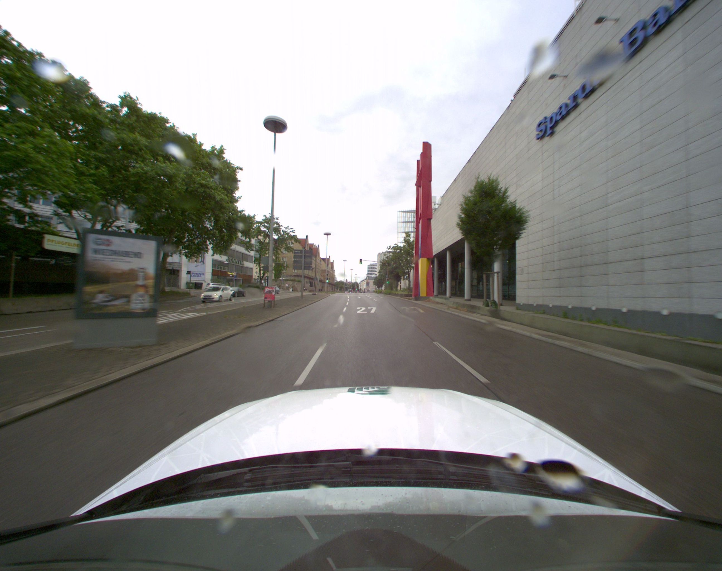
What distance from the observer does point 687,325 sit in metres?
8.91

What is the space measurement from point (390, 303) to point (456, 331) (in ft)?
48.7

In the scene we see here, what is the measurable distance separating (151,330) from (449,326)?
9124mm

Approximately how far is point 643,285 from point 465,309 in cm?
724

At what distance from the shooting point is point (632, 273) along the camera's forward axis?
10.9 meters

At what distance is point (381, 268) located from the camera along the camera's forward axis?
2677 inches

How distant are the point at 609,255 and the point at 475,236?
5668mm

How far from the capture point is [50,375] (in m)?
4.26

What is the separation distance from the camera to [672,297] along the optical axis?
9.41 meters

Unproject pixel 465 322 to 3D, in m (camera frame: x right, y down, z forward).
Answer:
(4.04, 1.55, 10.98)

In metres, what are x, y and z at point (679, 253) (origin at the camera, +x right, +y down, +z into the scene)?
(10.72, -1.04, 9.24)

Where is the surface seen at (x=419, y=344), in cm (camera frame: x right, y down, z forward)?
(139, 156, 710)

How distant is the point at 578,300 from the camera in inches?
537

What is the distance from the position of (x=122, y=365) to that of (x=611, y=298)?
16.7 metres

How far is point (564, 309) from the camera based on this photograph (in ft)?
47.6

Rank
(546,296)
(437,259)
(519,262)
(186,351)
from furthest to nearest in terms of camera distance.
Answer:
(437,259)
(519,262)
(546,296)
(186,351)

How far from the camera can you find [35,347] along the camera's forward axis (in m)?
5.63

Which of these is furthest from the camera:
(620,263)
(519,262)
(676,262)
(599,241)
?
(519,262)

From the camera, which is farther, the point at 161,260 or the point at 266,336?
the point at 266,336

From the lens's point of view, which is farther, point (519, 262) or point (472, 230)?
point (519, 262)

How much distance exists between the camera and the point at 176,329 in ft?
27.4

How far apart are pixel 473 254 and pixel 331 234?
3099cm

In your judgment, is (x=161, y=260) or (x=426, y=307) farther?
(x=426, y=307)
